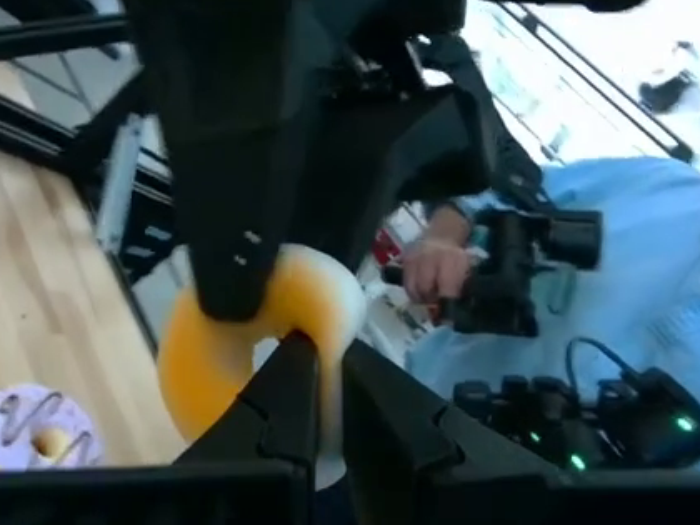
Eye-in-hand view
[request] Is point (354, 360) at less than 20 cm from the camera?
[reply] Yes.
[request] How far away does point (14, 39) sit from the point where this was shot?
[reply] It's about 39.4 cm away.
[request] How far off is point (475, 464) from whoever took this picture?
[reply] It's roughly 6.2 cm from the lens.
